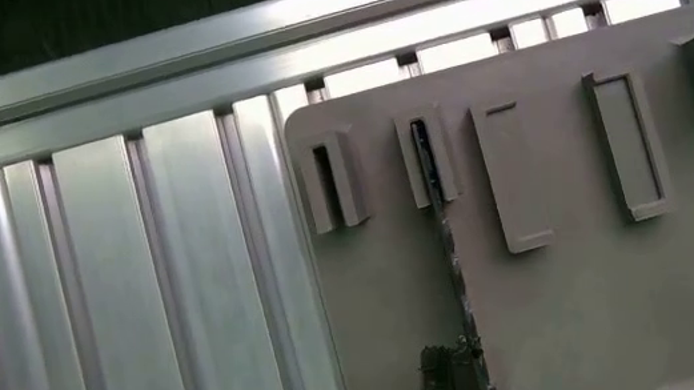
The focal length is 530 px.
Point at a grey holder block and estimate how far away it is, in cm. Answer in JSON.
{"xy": [618, 99], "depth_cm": 19.8}
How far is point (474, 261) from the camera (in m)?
0.206
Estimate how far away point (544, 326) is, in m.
0.204
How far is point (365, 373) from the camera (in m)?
0.206
